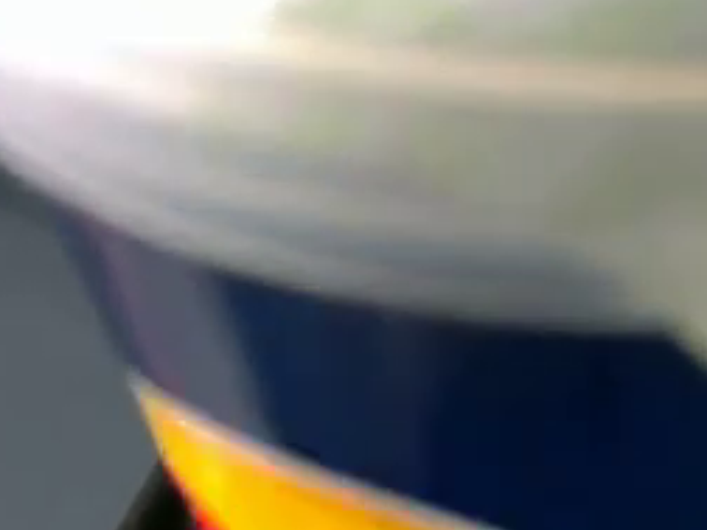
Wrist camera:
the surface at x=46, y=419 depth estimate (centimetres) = 26
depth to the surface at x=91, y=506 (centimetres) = 24
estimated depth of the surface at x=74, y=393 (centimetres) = 27
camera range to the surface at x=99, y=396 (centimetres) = 26
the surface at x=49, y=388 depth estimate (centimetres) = 27
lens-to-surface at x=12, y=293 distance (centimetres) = 29
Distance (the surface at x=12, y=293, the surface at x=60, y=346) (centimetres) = 3
